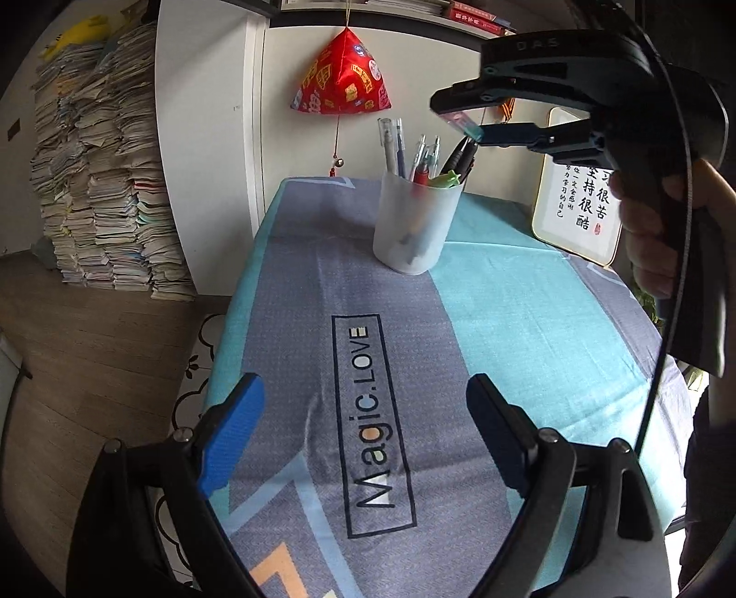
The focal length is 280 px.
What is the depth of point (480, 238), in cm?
34.8
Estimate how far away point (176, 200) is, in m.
0.561
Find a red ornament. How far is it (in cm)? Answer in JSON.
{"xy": [343, 82], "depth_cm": 35.0}
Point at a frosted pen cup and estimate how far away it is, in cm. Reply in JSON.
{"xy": [415, 215], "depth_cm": 23.1}
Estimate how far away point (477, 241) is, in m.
0.341
